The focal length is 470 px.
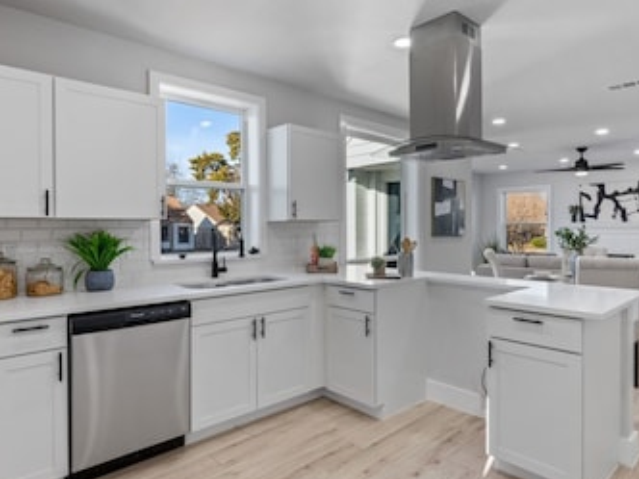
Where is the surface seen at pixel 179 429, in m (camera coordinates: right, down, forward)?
(-0.80, 1.08, 2.79)

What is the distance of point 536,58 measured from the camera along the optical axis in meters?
3.47

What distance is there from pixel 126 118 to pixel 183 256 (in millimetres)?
1106

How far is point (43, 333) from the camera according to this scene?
7.55 feet

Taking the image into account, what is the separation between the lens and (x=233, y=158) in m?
3.90

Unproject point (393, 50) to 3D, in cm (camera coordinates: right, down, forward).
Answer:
(54, -138, 333)

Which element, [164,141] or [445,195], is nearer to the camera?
[164,141]

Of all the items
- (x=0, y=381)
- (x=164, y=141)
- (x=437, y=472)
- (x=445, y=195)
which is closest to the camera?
(x=0, y=381)

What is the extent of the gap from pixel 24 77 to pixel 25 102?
5.3 inches

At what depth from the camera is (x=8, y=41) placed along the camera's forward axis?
270cm

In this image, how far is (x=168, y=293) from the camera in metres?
2.84

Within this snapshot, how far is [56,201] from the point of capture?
2.63 m

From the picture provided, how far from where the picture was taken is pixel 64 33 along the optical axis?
290 cm

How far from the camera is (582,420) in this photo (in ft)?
7.25

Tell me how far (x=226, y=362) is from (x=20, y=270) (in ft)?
4.34

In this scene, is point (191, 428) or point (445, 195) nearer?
point (191, 428)

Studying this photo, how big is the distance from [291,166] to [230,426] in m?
1.97

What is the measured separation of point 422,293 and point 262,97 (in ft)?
6.83

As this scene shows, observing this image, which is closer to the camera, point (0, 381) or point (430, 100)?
point (0, 381)

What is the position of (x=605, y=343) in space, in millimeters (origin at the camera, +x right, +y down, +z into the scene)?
(1421, 507, 2364)

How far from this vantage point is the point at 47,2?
8.61 feet

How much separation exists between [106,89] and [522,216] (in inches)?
379

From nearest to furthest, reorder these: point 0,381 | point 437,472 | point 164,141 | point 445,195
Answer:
point 0,381
point 437,472
point 164,141
point 445,195
